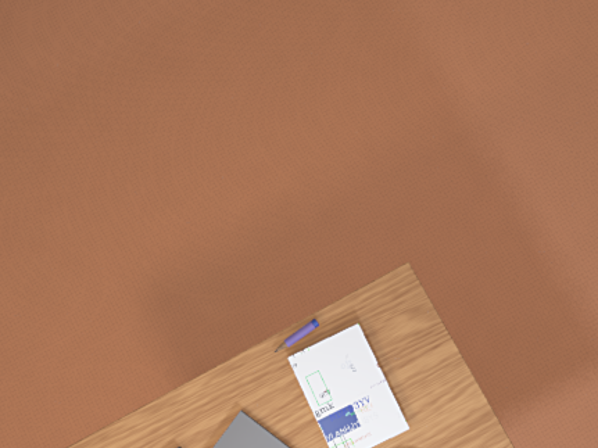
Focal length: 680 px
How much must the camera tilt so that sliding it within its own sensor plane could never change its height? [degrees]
14°.
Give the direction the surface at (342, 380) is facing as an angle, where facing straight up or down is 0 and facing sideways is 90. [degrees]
0°.
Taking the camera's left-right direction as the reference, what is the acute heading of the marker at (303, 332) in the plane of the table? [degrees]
35°.
